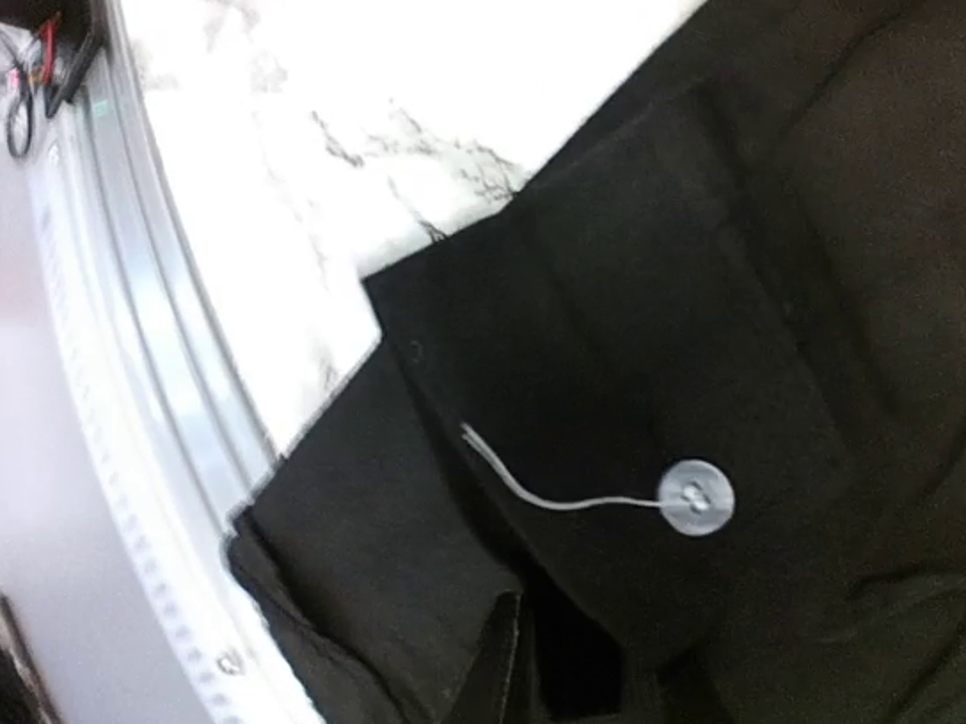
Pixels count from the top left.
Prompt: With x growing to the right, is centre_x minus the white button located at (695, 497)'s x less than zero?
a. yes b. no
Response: a

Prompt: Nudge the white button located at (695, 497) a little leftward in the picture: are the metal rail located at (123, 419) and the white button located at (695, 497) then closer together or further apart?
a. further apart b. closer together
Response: b

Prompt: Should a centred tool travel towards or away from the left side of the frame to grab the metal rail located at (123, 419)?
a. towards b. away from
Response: a

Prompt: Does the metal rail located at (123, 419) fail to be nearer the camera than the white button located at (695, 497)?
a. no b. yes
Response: b

